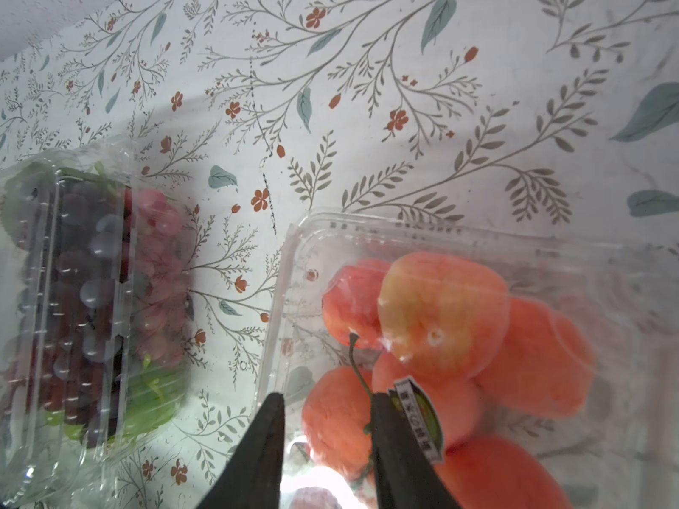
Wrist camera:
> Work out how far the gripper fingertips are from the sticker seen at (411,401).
2.8 centimetres
